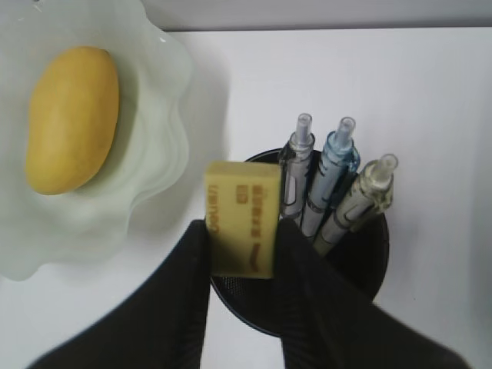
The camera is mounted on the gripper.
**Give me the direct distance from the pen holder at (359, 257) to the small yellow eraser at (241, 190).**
0.106 metres

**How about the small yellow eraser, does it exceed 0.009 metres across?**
Yes

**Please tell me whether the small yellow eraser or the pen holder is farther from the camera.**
The pen holder.

